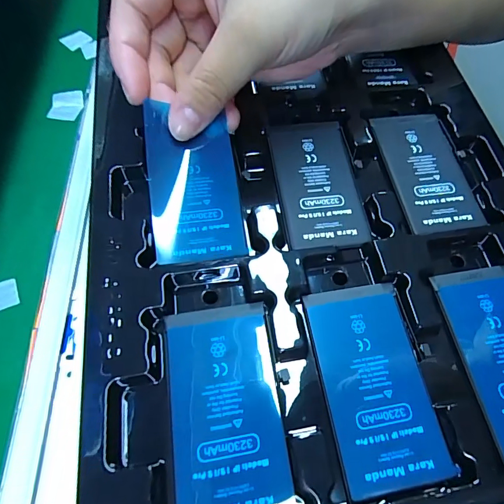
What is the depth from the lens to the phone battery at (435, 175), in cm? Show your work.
Opposite edges: (402, 116), (451, 231)
True size across the line of sight ~ 7.1 cm
Size in the image = sqrt((451 - 402)**2 + (231 - 116)**2) = 125 px
Focal length ~ 390 px
Depth = focal length * true size / size in the image = 390 * 7.1 / 125 = 22.2 cm
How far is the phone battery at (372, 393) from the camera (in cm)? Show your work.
Opposite edges: (356, 288), (406, 491)
True size across the line of sight ~ 8.9 cm
Size in the image = sqrt((406 - 356)**2 + (491 - 288)**2) = 209 px
Depth = focal length * true size / size in the image = 390 * 8.9 / 209 = 16.6 cm
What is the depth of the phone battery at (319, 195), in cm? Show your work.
Opposite edges: (307, 124), (331, 248)
True size across the line of sight ~ 6.8 cm
Size in the image = sqrt((331 - 307)**2 + (248 - 124)**2) = 126 px
Depth = focal length * true size / size in the image = 390 * 6.8 / 126 = 21.0 cm
